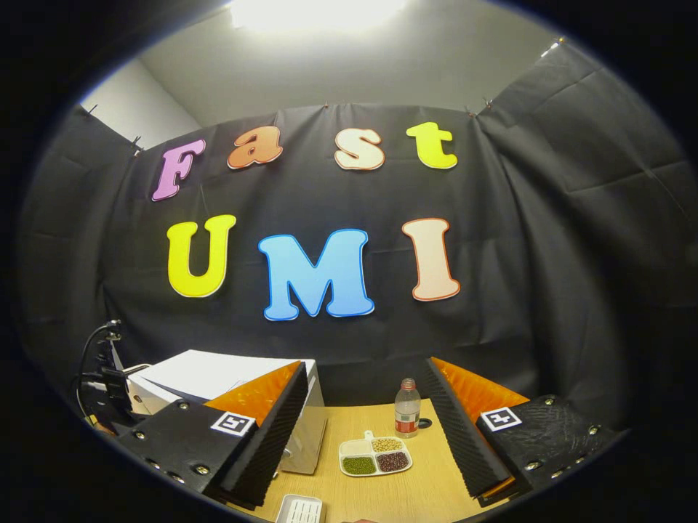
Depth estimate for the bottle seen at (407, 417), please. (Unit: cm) Its depth is about 41.5 cm.
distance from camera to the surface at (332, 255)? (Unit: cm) About 72.8 cm from the camera.
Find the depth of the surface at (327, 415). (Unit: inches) The depth is 21.7 in.
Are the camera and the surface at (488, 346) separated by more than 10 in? Yep.
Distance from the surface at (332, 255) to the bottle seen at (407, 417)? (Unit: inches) Straight line: 22.2 in.
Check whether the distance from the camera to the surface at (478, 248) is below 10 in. Nope.
